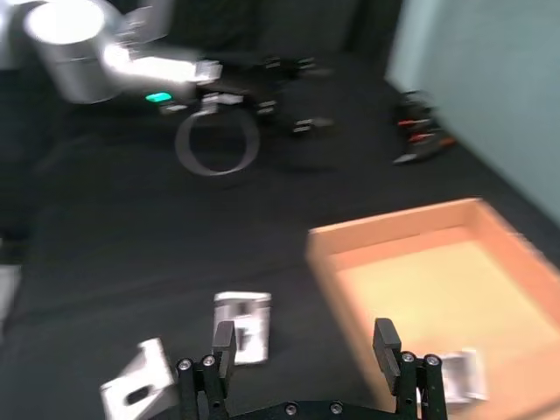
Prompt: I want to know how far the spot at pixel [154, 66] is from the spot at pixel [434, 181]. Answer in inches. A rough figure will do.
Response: My estimate is 15 in.

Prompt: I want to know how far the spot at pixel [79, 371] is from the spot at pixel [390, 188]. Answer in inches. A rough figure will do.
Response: My estimate is 15 in.

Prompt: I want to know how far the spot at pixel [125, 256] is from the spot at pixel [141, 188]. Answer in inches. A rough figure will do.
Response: My estimate is 4 in.

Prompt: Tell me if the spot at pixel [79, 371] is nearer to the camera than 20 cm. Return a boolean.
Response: false

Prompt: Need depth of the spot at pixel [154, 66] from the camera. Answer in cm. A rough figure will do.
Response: Depth: 35 cm.

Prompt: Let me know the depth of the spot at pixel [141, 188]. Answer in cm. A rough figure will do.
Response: Around 41 cm.

